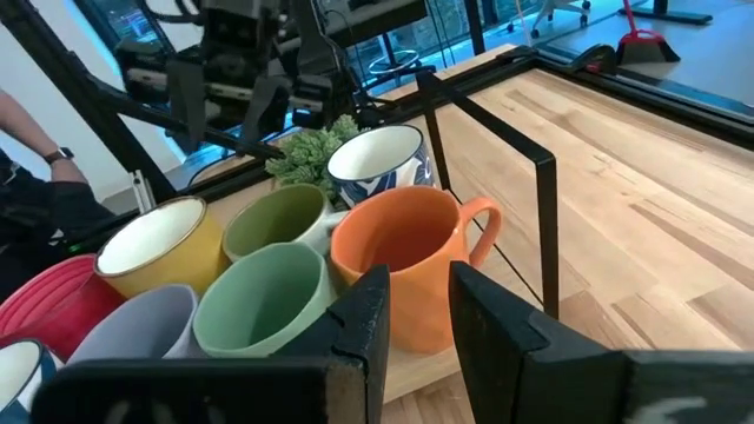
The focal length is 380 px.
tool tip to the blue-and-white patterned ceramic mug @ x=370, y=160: 24 centimetres.
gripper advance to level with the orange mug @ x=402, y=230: 17 centimetres.
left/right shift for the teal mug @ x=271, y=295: 10 centimetres left.
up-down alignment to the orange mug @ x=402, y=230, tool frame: 6 centimetres down.
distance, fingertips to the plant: 33 centimetres.
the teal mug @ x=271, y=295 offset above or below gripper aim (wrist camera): 10 centimetres down.
